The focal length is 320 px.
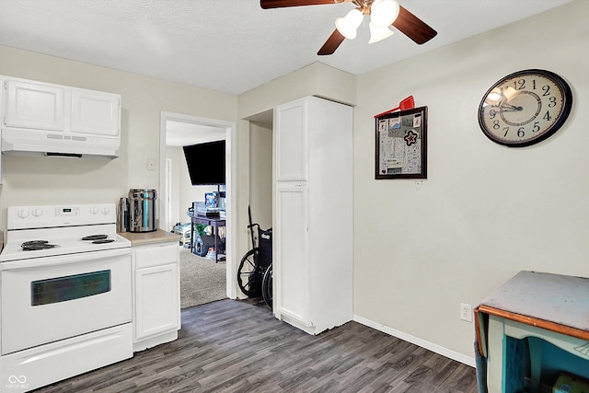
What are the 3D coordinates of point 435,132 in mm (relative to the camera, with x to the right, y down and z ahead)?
(1124, -505, 2514)

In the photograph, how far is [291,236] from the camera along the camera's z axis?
3.02m

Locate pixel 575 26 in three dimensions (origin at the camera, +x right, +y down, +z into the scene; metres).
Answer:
(1.67, -1.01, 1.88)

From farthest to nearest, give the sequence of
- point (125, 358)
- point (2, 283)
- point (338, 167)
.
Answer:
point (338, 167) > point (125, 358) > point (2, 283)

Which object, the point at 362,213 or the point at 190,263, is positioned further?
the point at 190,263

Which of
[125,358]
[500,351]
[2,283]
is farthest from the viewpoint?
[125,358]

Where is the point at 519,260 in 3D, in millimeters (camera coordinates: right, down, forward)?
(1493, 427, 2096)

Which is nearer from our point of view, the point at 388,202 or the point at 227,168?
the point at 388,202

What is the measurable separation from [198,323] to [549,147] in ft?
10.4

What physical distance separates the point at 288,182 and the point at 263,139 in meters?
1.19

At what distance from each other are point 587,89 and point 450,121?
78 centimetres

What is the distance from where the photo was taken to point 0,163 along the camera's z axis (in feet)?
7.39

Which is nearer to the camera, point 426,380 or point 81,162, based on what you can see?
point 426,380

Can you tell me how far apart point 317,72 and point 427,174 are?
128 centimetres

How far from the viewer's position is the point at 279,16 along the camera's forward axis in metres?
2.04

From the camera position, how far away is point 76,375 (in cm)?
222

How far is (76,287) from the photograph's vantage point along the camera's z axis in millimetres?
2240

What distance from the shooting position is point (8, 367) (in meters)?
1.99

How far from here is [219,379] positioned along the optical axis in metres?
2.19

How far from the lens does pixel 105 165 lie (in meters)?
2.91

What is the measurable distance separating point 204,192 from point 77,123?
5.31m

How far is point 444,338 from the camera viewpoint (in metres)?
2.47

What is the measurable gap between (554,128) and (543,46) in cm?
54
